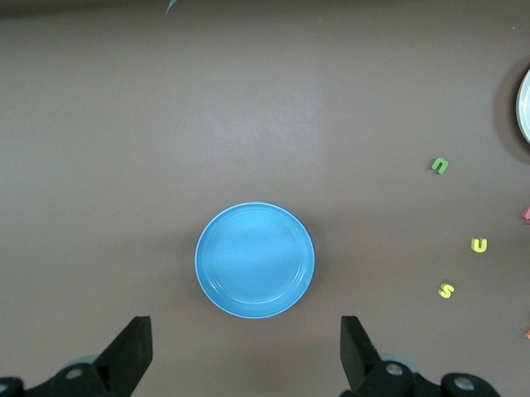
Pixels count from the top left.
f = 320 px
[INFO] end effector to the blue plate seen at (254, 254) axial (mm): 379
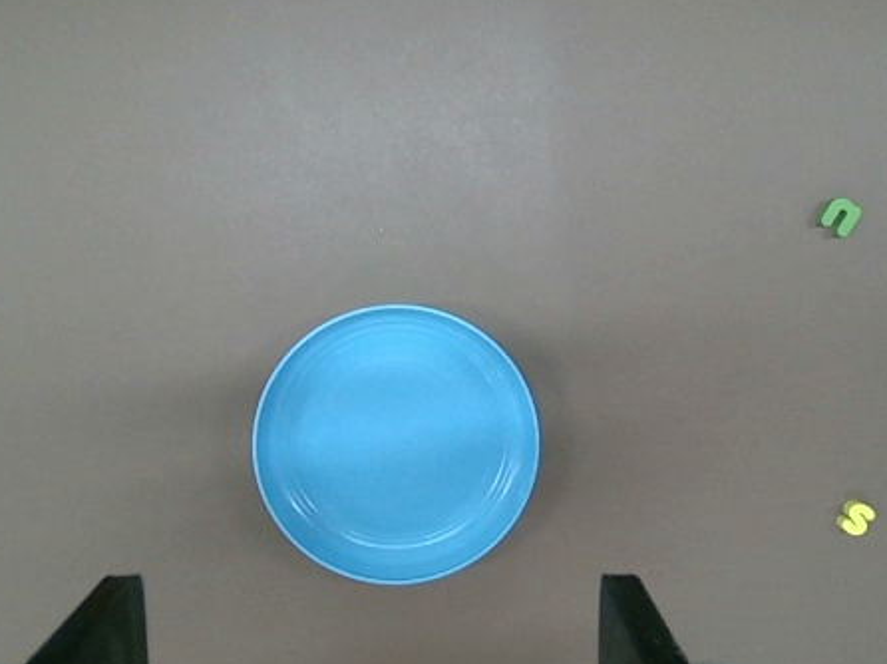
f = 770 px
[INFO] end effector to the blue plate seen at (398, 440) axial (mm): 380
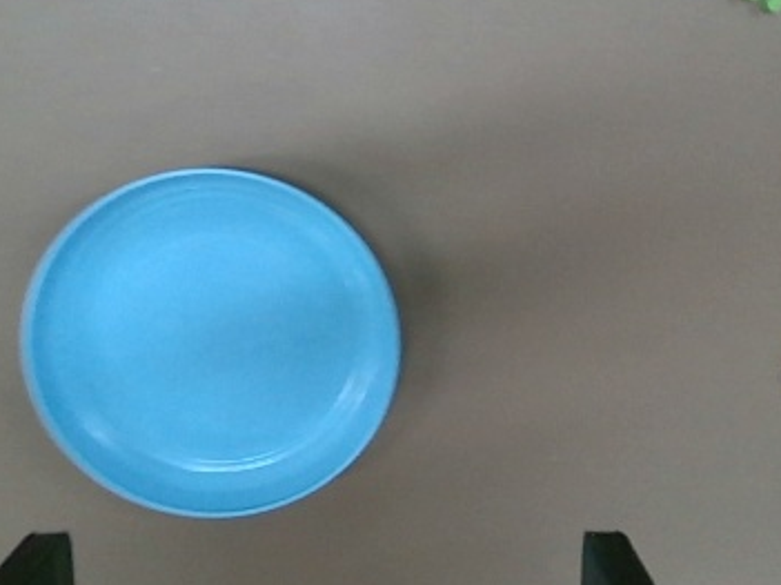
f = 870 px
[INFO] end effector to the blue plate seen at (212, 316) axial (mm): 311
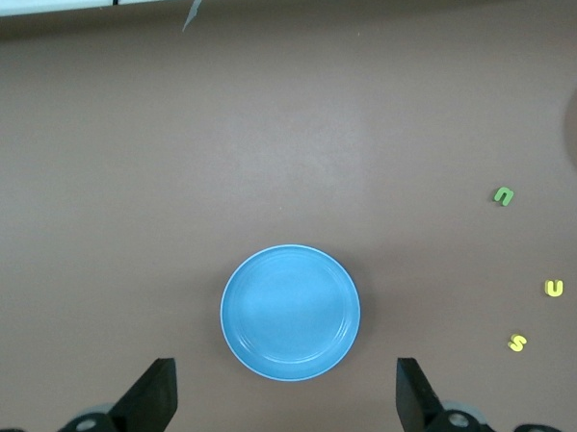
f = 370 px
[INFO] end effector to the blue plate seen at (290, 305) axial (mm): 375
